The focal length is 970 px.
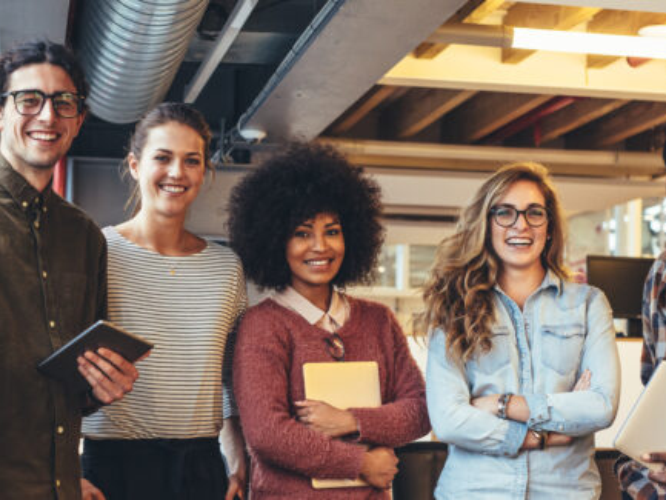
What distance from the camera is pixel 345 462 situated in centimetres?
223

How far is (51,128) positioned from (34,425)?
0.59 m

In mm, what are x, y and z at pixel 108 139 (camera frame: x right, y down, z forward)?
(-1688, -832, 7311)

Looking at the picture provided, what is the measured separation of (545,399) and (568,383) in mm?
109

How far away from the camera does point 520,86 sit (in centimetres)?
521

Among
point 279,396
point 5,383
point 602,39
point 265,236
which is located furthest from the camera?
point 602,39

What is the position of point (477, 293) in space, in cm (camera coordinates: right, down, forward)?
(35, 11, 236)

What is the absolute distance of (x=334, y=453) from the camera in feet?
7.31

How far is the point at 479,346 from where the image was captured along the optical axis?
2.29 m

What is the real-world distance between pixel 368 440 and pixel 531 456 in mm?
383

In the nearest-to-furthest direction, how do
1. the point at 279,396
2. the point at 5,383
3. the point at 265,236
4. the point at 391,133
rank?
the point at 5,383 < the point at 279,396 < the point at 265,236 < the point at 391,133

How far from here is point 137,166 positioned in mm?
2505

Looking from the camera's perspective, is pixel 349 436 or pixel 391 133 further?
pixel 391 133

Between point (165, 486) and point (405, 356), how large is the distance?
0.68 meters

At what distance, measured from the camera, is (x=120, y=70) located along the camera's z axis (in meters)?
3.78

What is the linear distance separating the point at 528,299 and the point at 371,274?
0.63 m

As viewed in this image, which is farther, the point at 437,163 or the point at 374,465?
the point at 437,163

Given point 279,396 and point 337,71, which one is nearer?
point 279,396

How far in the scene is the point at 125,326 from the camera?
7.68ft

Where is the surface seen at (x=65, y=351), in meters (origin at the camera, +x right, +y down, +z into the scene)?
(-0.50, 0.19, 1.82)

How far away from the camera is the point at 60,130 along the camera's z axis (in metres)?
1.99

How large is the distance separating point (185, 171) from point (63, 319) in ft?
1.92

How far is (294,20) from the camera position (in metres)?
4.65
